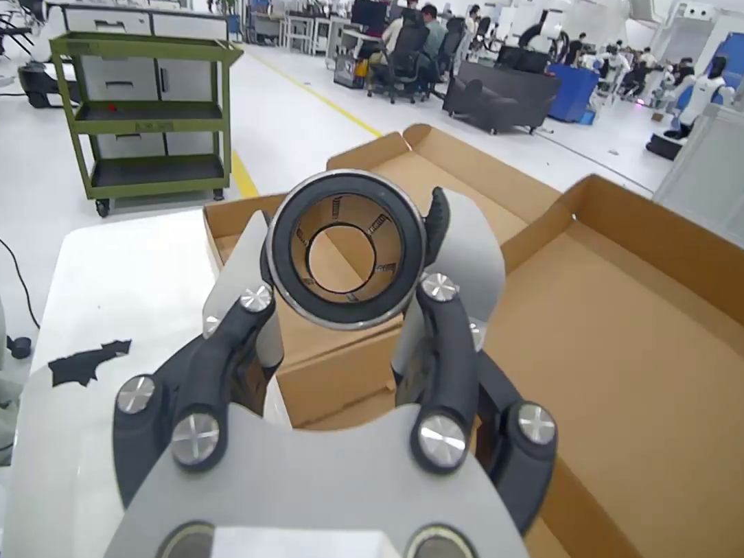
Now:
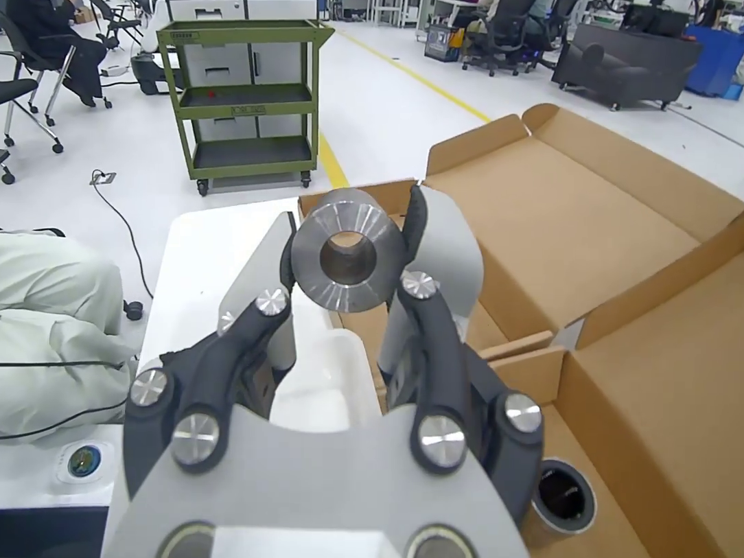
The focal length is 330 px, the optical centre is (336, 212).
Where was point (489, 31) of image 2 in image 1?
[390, 63]
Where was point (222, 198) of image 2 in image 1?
[125, 217]
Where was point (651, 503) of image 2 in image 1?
hidden
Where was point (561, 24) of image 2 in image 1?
[448, 60]
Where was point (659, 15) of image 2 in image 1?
[526, 55]
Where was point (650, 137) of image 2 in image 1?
[524, 157]
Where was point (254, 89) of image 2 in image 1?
[161, 105]
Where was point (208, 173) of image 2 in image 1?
[108, 192]
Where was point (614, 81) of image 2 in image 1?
[495, 110]
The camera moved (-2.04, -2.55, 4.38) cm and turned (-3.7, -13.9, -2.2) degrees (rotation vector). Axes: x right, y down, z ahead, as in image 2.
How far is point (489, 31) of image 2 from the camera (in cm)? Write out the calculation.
Match in image 1: (390, 63)
Lens distortion: small
Corrected for the turn = (390, 63) rotated by (3.7, 13.9, 2.2) degrees = (488, 28)
Shift in y = 28 - 31 = -3 px, too small to triangulate
Depth ~ 322.7 cm
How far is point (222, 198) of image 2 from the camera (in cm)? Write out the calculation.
Match in image 1: (125, 217)
Lens distortion: small
Corrected for the turn = (125, 217) rotated by (3.7, 13.9, 2.2) degrees = (224, 190)
Shift in y = 190 - 198 = -8 px, too small to triangulate
Depth ~ 166.8 cm
